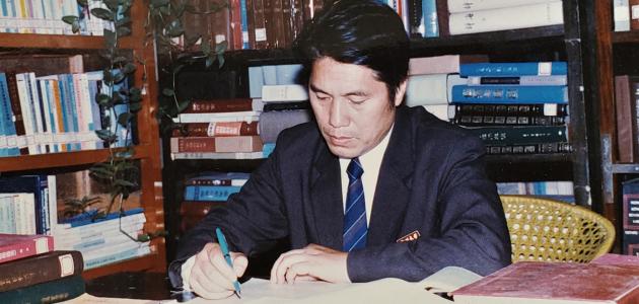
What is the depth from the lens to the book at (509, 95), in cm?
287.1
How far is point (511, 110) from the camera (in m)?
2.869
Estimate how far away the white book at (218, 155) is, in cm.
339.1
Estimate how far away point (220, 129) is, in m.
3.387
